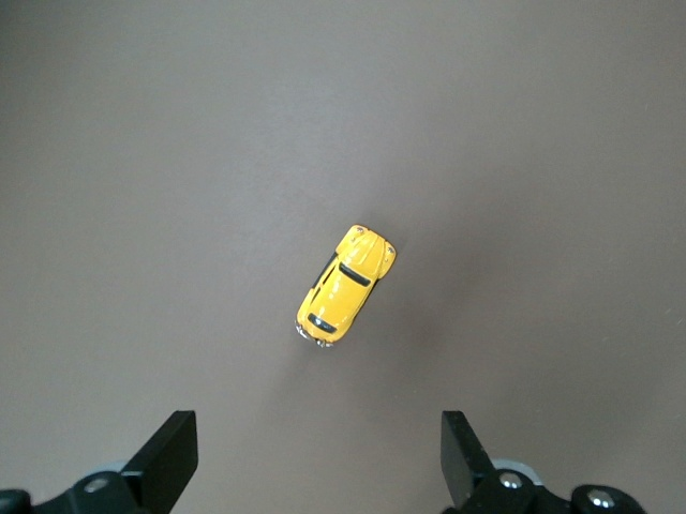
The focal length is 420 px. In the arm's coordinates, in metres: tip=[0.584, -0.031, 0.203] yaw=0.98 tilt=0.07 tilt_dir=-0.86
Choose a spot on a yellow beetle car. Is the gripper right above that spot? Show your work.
Yellow beetle car: at (362, 257)
Spot straight below the gripper: (338, 302)
Offset right in the picture: about 0.021 m
Offset up in the picture: about 0.036 m
Picture right, in the arm's axes = (cos(yaw), sin(yaw)) = (cos(0.98), sin(0.98)) = (0.557, 0.830)
Picture up, in the arm's axes = (-sin(yaw), cos(yaw)) = (-0.830, 0.557)
Move = offset right * picture right + offset up * picture up = 0.021 * (0.557, 0.830) + 0.036 * (-0.830, 0.557) = (-0.018, 0.037) m
Goal = tip + move = (0.584, -0.031) + (-0.018, 0.037) = (0.566, 0.006) m
Length of the move = sqrt((-0.018)^2 + 0.037^2) = 0.041 m
Lined up (within 0.02 m)? 0.041 >= 0.02, so no
